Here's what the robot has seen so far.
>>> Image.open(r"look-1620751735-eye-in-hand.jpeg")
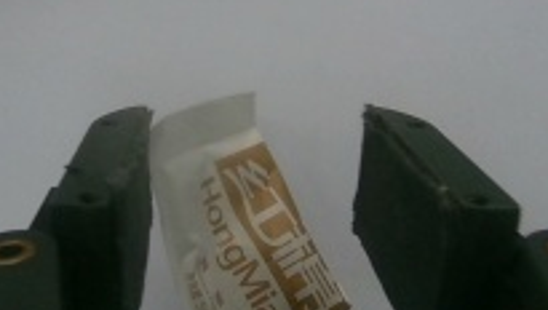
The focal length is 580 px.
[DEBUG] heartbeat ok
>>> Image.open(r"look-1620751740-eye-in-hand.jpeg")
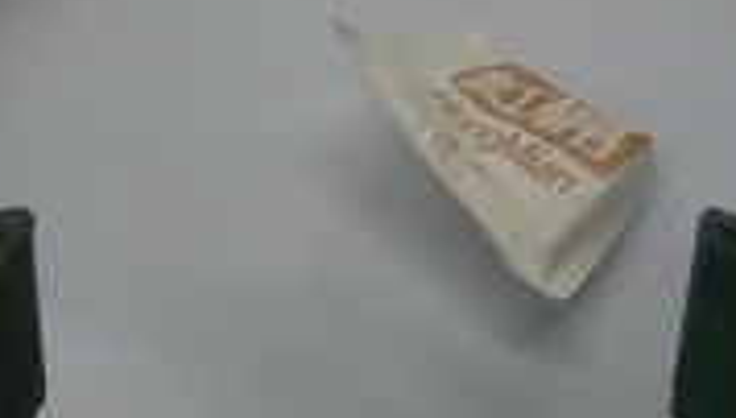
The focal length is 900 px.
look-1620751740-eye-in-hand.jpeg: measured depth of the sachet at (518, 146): 174 mm
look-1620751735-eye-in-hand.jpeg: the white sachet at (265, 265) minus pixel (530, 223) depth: -63 mm
